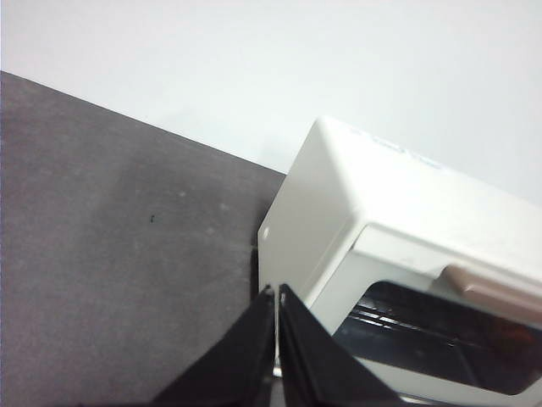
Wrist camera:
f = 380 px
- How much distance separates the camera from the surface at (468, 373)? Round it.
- Roughly 37 cm.
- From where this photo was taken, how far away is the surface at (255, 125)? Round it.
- 71 cm or so.
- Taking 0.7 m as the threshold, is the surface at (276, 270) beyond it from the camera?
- No.
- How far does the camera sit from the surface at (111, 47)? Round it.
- It's 62 cm away.
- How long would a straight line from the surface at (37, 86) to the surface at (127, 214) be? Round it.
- I'd say 34 cm.
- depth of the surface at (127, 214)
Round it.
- 47 cm.
